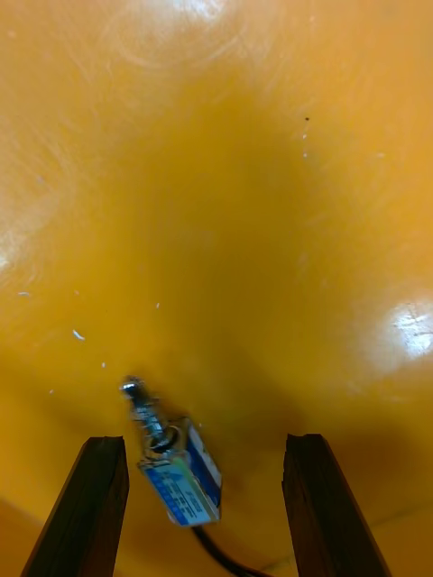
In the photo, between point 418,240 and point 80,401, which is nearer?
point 418,240

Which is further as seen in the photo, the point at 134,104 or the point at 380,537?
the point at 380,537

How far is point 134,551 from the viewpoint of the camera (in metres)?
0.136

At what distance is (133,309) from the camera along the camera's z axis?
0.297 feet

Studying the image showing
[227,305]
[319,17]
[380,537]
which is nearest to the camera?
[319,17]

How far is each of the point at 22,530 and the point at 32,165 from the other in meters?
0.128

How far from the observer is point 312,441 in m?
0.095

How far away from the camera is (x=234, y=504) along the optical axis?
123 millimetres

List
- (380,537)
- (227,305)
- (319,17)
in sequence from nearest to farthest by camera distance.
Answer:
1. (319,17)
2. (227,305)
3. (380,537)

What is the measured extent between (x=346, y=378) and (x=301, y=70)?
0.255ft

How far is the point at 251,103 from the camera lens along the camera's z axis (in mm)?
70

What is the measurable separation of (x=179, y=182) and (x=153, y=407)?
6.5 cm

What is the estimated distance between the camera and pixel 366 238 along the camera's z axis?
0.082 meters

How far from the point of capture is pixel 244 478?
117mm

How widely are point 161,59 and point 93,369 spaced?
78 mm

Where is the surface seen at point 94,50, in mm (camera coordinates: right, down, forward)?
(-22, -44, 67)

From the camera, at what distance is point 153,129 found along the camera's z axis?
0.238 ft

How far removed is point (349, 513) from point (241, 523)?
0.069 m

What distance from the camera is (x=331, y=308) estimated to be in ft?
0.294

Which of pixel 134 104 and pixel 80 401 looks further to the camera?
pixel 80 401

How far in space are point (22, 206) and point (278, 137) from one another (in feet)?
0.191

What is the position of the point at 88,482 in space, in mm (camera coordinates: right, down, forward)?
(-28, 48, 83)

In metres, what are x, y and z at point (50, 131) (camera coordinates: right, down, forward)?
(-0.033, -0.031, 0.073)
